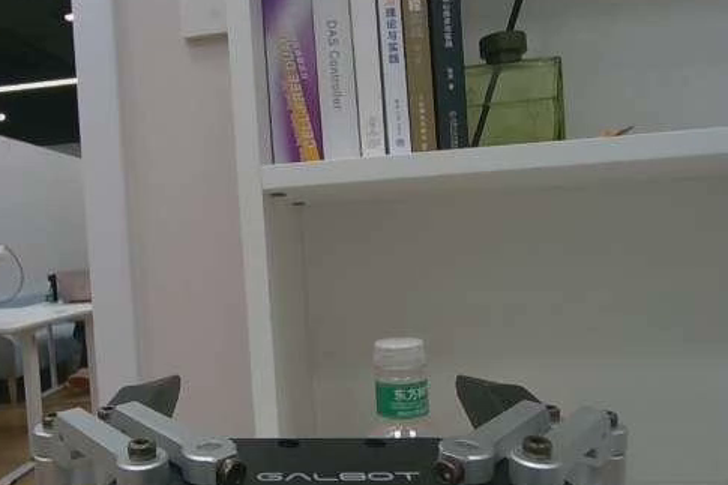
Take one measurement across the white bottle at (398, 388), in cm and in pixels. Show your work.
Actual span: about 3.9 cm
Edges: (376, 388), (427, 388)
Apparent span = 427 - 376 = 51 px
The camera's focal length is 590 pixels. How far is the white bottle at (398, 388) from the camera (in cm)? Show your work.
Distance = focal length * actual span / apparent span = 590 * 3.9 / 51 = 45.1 cm
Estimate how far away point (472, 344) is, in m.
0.654
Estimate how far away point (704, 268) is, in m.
0.619
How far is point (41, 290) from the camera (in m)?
5.018
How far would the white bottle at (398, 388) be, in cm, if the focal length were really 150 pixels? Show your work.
Distance = focal length * actual span / apparent span = 150 * 3.9 / 51 = 11.5 cm
